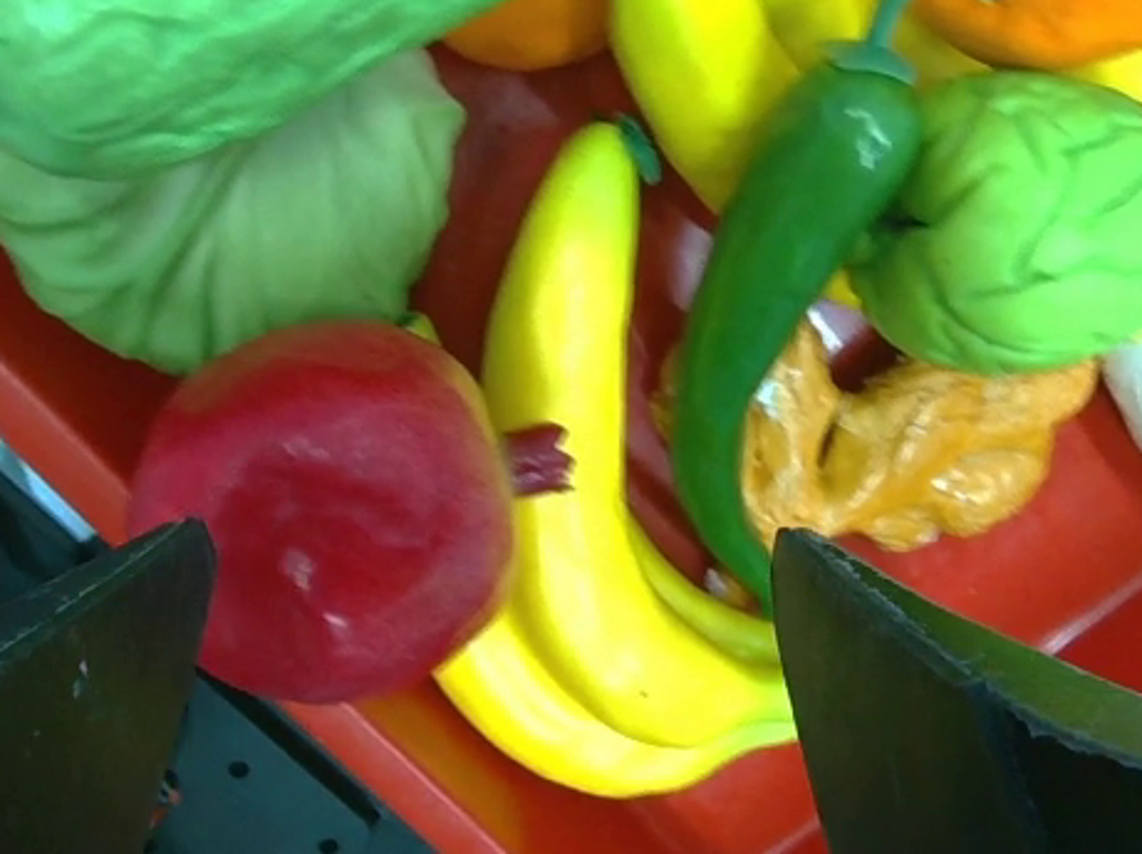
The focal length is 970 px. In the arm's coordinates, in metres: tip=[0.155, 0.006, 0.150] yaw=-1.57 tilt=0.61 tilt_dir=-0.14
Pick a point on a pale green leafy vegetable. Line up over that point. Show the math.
Pale green leafy vegetable: at (308, 221)
Going straight down, the gripper lands at: (479, 491)
Gap right in the image ~ -0.032 m
Gap up in the image ~ 0.046 m
Image right, in the arm's axes = (cos(yaw), sin(yaw)) = (cos(-1.57), sin(-1.57)) = (0.001, -1.000)
Image up, in the arm's axes = (-sin(yaw), cos(yaw)) = (1.000, 0.001)
Move = gap right * image right + gap up * image up = -0.032 * (0.001, -1.000) + 0.046 * (1.000, 0.001) = (0.046, 0.032) m
Goal = tip + move = (0.155, 0.006) + (0.046, 0.032) = (0.201, 0.038) m
Distance to move = sqrt(0.046**2 + 0.032**2) = 0.056 m
Lined up before the move (within 0.02 m)? 0.056 >= 0.02, so no
